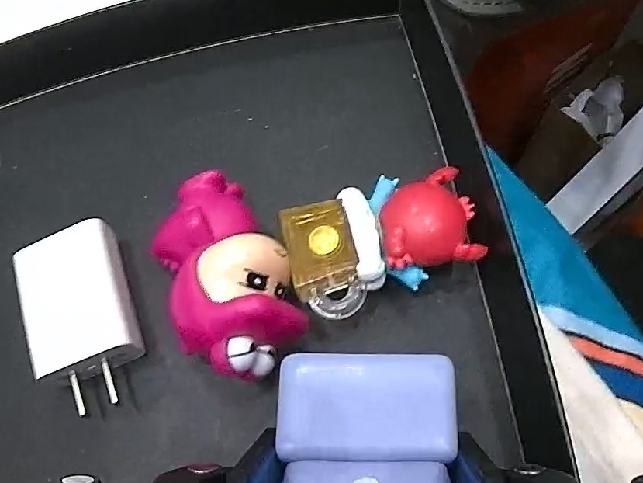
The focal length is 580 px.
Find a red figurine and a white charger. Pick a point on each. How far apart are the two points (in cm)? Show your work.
Red figurine: pixel (421, 225), depth ≈ 17.5 cm
White charger: pixel (77, 300), depth ≈ 17.0 cm
Offset in the image plane ≈ 11.3 cm
Depth offset = 17.5 - 17.0 = 0.5 cm
Distance = √(offset in the image plane² + depth offset²) = √(11.3² + 0.5²) = 11.3 cm
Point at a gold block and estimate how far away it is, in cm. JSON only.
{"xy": [318, 246], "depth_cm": 17.4}
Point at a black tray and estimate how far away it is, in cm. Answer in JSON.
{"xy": [81, 124], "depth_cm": 21.2}
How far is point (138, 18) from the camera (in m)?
0.200
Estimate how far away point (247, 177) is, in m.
0.205
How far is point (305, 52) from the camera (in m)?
0.223
